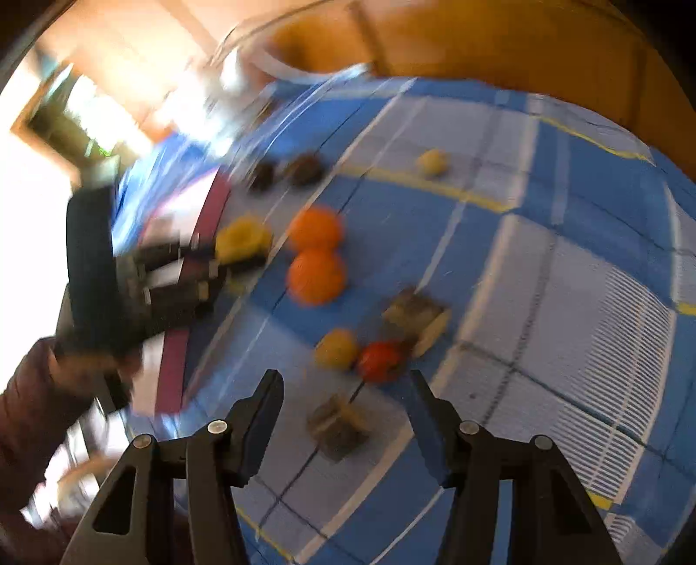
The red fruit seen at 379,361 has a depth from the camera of 15 centimeters.
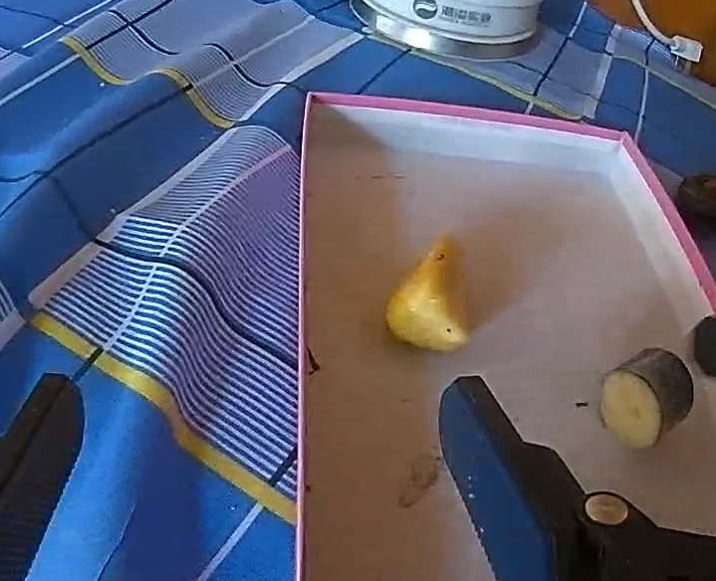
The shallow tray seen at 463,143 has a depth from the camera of 32 centimeters.
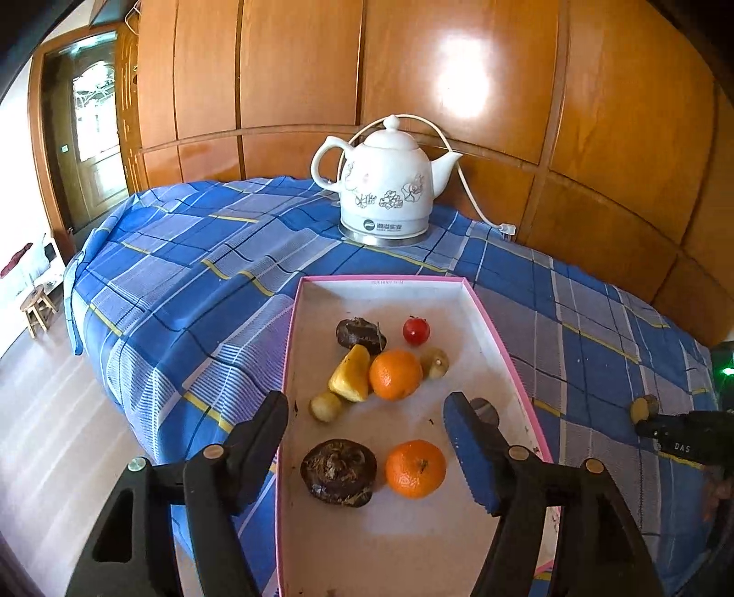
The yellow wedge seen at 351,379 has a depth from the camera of 20 centimeters.
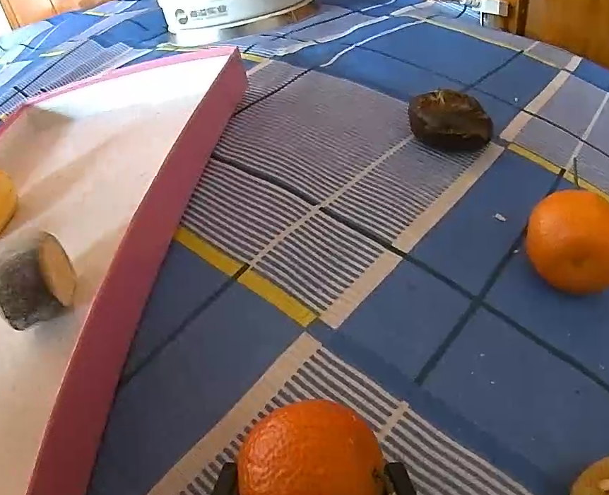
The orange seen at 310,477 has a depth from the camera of 9 centimeters.
